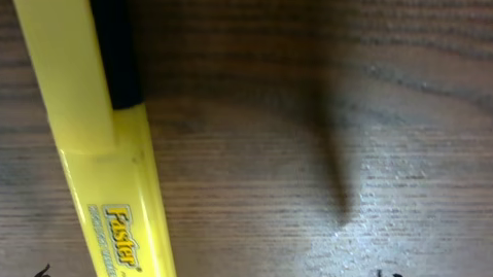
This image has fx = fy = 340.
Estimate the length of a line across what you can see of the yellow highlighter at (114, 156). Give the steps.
Real span ≈ 2.3 cm
Edge pixels: (63, 166), (151, 149)
Span in the image = sqrt((151 - 63)^2 + (166 - 149)^2) = 90 px
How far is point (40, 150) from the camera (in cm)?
10.1
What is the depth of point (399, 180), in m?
0.104
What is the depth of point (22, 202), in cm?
11.0
